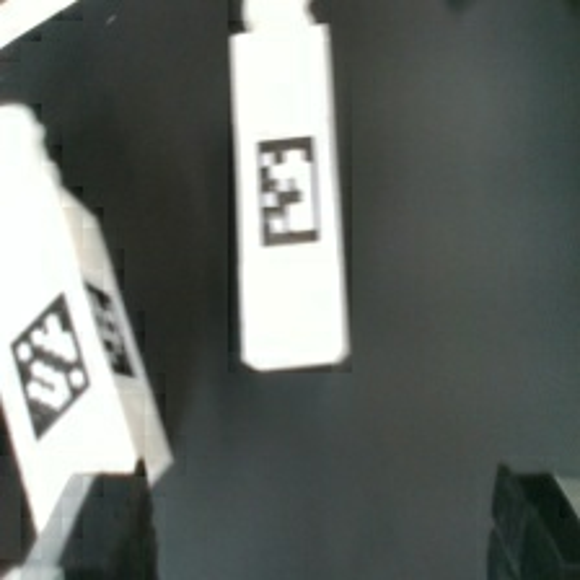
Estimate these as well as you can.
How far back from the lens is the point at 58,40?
I'd say 17.0 cm.
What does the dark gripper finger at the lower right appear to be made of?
Dark plastic or rubber, seemingly
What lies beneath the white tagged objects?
The white tagged objects are on a dark grey surface.
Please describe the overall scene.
The view looks toward a plain dark grey surface with white, elongated objects bearing black-and-white square markers. One is near the upper middle, and another, with markers visible on two faces, is at the left. Dark gripper fingers are visible at the lower corners.
